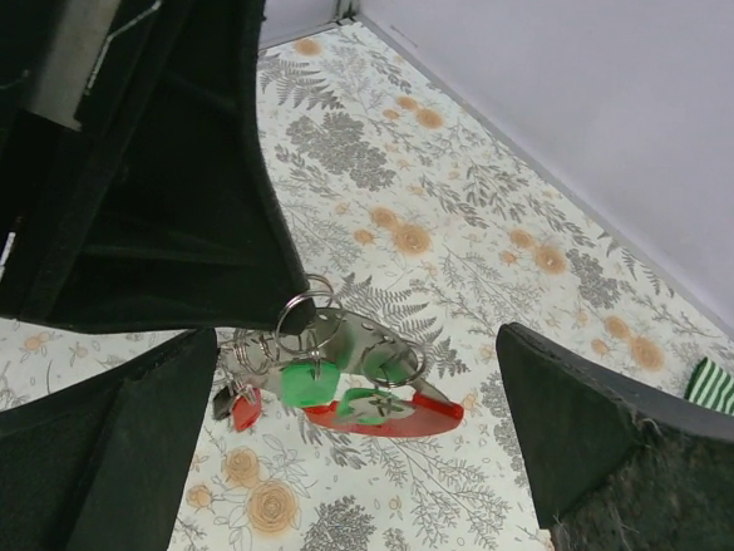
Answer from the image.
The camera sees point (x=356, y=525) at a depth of 0.394 m.
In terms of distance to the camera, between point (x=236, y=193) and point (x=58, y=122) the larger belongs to point (x=236, y=193).
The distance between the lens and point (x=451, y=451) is 0.443 m.
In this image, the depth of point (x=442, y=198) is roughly 0.610 m.
